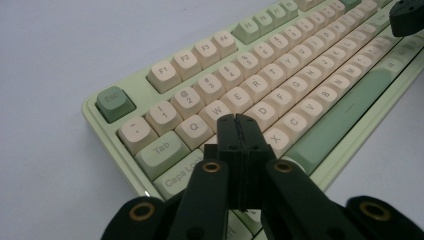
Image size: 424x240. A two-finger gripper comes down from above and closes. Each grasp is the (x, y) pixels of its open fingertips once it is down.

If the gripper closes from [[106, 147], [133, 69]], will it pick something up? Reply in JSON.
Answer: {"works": false, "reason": "blocked"}

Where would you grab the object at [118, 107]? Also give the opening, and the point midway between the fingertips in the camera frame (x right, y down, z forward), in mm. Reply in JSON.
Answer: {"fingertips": [[83, 119], [137, 86]], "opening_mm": 39, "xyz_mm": [-64, -12, 139]}

